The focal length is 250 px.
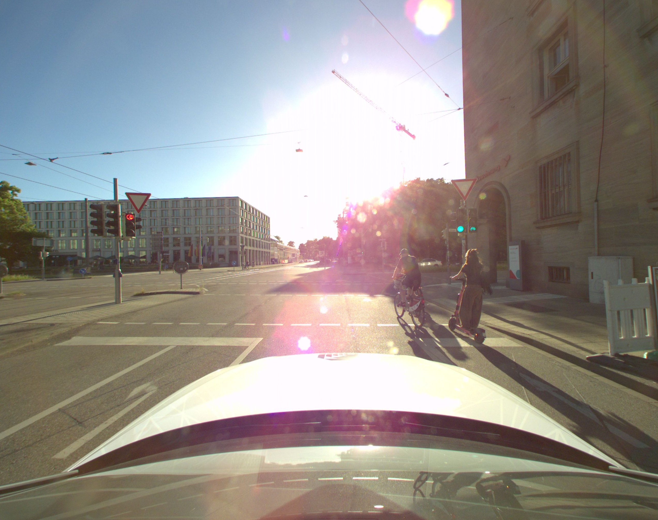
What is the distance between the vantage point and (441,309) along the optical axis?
777cm

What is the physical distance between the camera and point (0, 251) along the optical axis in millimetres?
37345

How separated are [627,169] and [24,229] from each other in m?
62.9

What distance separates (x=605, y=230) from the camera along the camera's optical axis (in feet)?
22.1

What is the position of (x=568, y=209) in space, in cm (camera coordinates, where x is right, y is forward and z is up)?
(776, 790, 160)

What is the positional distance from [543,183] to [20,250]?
6230cm

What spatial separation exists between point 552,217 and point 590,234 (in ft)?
5.50

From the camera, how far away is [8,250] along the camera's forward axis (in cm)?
3802

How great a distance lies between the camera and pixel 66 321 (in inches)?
259

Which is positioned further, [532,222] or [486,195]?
[486,195]

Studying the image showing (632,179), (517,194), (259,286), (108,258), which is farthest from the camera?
(108,258)

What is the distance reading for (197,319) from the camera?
6709 mm

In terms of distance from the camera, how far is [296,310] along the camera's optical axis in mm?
7824

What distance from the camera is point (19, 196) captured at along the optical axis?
43862mm

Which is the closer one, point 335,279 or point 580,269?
point 580,269

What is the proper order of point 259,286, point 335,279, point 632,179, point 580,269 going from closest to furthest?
point 632,179 → point 580,269 → point 259,286 → point 335,279

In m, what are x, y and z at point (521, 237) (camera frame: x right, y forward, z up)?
(7.79, 9.90, 0.89)

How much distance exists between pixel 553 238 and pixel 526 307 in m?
3.24

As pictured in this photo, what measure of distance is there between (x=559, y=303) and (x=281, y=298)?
915cm

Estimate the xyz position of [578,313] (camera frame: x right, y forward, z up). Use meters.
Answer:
(5.99, 5.87, -1.26)

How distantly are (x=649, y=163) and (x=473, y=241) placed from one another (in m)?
7.89

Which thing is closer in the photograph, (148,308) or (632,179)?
(632,179)

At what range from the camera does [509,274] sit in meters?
10.5
